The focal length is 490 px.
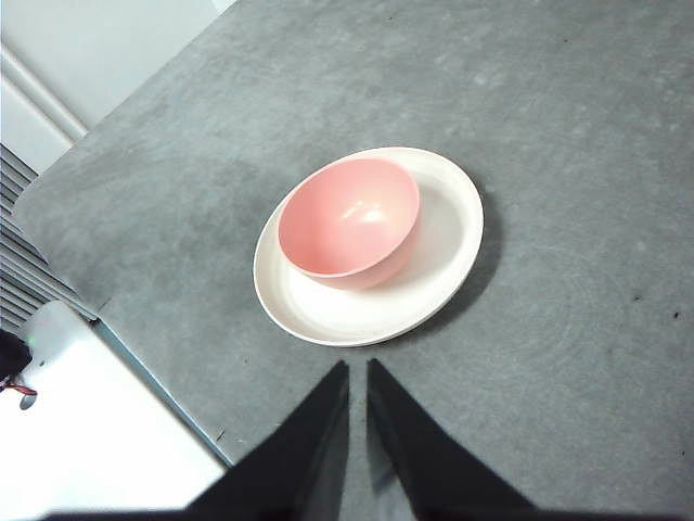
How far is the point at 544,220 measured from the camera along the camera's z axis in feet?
1.259

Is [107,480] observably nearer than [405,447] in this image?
No

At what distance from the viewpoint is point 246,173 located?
1.814ft

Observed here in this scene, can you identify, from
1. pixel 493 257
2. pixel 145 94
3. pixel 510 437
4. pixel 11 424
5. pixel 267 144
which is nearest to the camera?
pixel 510 437

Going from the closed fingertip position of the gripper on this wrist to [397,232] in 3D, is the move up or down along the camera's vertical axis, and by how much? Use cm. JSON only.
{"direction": "up", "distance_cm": 5.1}

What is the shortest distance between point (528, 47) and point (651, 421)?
1.257 ft

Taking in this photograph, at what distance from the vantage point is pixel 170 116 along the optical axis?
0.682 metres

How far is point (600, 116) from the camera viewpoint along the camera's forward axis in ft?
1.391

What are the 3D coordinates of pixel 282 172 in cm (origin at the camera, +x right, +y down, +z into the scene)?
(-8.0, -9.5, 53.1)

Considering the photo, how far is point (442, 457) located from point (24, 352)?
53.8cm

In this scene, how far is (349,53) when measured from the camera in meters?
0.614

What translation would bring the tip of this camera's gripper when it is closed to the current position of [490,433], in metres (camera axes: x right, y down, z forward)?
(0.084, 0.081, 0.188)

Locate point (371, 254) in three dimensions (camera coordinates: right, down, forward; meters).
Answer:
(0.013, -0.004, 0.408)

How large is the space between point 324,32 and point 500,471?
0.585m

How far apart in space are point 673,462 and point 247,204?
0.421 metres

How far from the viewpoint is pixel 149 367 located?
1.448ft

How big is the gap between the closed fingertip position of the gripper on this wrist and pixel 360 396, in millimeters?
243

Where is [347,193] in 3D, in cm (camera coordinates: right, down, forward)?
(-0.7, -5.8, 43.1)

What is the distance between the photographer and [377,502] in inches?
12.28

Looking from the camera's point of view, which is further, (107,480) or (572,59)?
(572,59)

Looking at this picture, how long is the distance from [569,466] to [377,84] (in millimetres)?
433

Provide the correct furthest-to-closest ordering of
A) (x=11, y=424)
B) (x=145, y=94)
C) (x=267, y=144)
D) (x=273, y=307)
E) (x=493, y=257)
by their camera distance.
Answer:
(x=145, y=94) → (x=267, y=144) → (x=11, y=424) → (x=273, y=307) → (x=493, y=257)

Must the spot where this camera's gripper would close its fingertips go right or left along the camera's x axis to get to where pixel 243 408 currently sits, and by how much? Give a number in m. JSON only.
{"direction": "left", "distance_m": 0.089}

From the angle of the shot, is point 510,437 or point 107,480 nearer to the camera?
point 510,437

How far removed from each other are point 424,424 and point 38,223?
70.6 cm

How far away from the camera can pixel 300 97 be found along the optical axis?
0.599 metres

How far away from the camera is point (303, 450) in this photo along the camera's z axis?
0.080 meters
